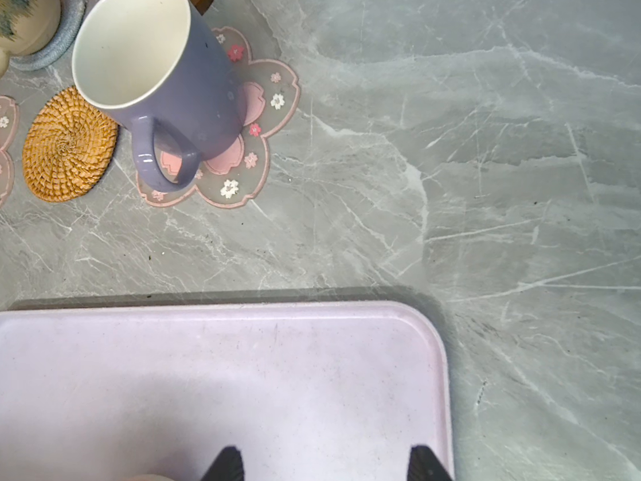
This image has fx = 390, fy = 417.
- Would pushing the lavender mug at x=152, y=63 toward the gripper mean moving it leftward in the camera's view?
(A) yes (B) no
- B
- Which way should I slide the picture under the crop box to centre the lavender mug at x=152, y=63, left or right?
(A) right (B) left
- A
